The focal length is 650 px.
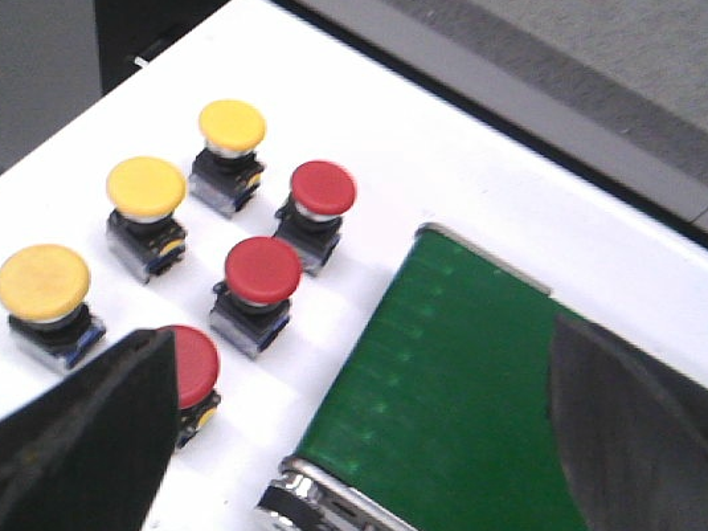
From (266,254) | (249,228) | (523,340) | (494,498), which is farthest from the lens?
(249,228)

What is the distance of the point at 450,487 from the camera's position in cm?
29.6

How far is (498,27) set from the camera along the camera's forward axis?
457 millimetres

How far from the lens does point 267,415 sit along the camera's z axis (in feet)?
1.185

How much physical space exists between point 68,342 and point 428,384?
0.576 feet

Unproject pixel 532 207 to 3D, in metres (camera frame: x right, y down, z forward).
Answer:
(0.136, -0.044, 0.491)

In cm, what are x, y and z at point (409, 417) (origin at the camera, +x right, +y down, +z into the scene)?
(2.6, 7.0, 30.8)

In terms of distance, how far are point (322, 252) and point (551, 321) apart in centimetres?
13.5

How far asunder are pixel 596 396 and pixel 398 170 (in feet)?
1.264

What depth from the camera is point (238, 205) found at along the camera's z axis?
1.340ft

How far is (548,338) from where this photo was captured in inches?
13.78

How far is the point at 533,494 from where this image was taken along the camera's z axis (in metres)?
0.304

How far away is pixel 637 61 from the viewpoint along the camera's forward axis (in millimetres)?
460

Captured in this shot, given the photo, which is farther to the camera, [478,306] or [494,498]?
[478,306]

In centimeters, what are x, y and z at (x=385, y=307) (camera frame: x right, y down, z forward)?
(1.6, 2.2, 33.7)

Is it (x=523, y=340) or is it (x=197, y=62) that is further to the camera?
(x=197, y=62)

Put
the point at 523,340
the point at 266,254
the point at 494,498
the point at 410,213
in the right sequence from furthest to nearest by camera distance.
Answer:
the point at 410,213 > the point at 523,340 > the point at 266,254 > the point at 494,498

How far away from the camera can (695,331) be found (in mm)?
469

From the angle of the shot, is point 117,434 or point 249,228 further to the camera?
point 249,228

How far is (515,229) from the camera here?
1.557 ft

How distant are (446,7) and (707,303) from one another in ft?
0.960

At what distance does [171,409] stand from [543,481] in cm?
24.1

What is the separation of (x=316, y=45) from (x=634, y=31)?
247mm
